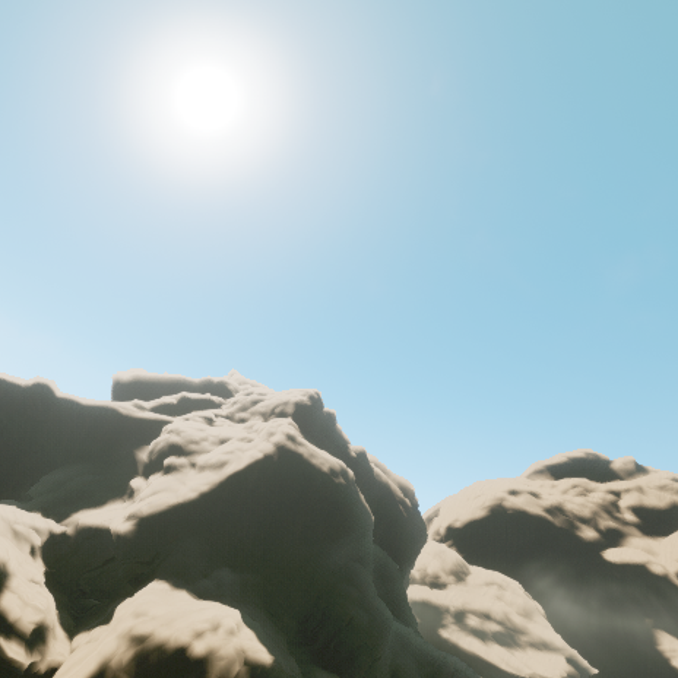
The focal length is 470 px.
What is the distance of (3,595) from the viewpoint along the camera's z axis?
65.3ft

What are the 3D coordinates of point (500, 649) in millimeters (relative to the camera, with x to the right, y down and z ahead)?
(25018, 49207, 71739)

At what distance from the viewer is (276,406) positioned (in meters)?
54.0

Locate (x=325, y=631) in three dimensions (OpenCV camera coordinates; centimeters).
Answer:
(-110, 2203, 3298)

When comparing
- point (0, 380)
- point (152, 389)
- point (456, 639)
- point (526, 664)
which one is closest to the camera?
point (0, 380)

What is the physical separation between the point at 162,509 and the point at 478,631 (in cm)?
6779

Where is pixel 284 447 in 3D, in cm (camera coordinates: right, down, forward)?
(-526, 1052, 4258)

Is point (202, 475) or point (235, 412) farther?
point (235, 412)

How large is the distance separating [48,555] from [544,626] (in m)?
78.7

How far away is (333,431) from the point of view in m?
64.6

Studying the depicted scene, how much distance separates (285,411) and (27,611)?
3399cm

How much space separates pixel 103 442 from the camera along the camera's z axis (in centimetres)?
4299

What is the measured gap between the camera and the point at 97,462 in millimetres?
40889

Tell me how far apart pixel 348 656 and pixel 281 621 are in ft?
17.5

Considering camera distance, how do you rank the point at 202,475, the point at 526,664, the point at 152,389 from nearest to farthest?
the point at 202,475 < the point at 152,389 < the point at 526,664

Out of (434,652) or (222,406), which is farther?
(222,406)

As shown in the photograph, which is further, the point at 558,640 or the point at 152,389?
the point at 558,640

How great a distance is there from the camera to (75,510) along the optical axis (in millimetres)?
32548

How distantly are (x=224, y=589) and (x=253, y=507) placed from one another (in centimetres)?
811

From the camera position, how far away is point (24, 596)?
2099cm

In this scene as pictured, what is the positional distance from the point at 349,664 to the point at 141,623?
1614 centimetres

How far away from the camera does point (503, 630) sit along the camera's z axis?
247 ft

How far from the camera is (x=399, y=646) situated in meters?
40.0
